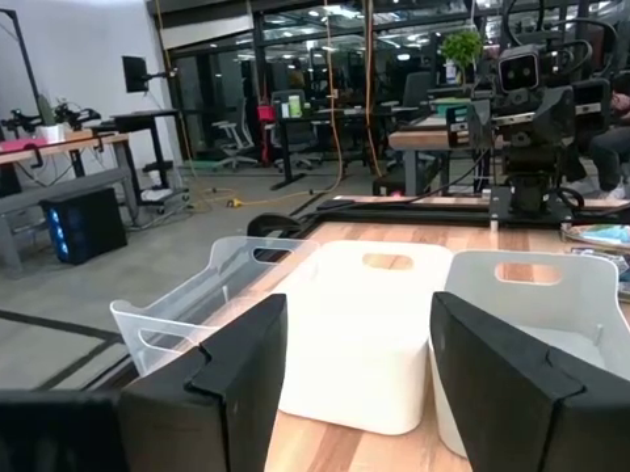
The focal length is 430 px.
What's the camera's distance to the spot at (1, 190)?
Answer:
288.6 cm
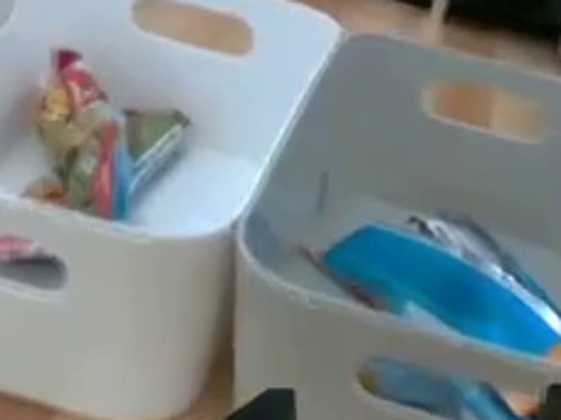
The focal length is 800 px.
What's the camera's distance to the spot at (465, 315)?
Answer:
27.6 cm
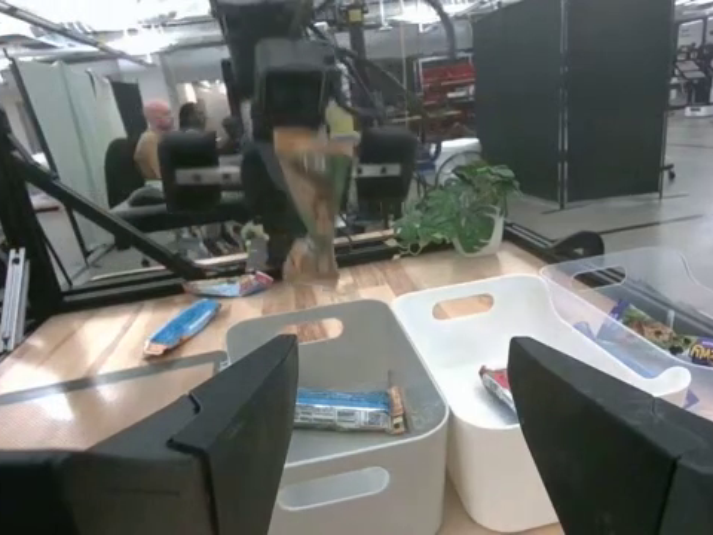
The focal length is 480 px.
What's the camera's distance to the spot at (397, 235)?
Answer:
79.5 cm
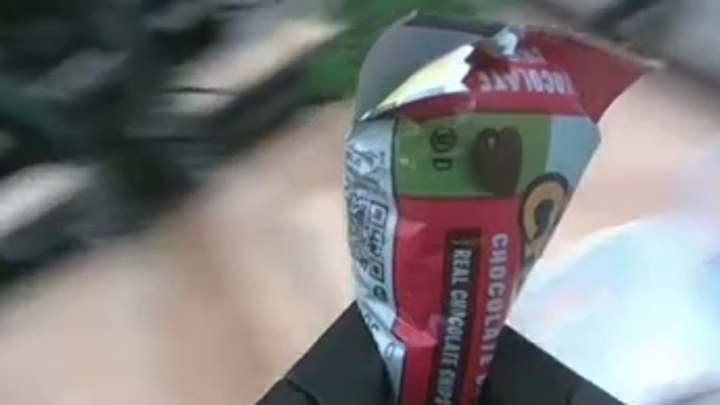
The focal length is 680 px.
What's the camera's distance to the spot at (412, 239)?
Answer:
7.1 cm
